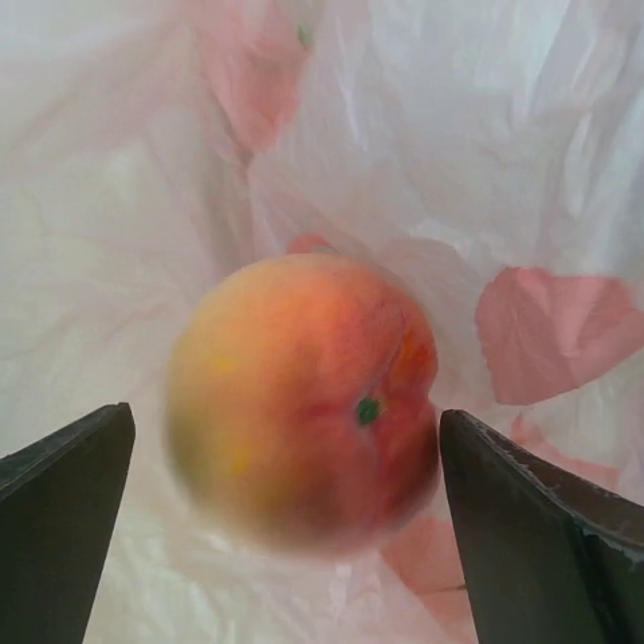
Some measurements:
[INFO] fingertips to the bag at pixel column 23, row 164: 169 mm.
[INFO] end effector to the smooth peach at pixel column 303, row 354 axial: 5 mm.
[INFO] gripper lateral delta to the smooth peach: 5 mm to the right.
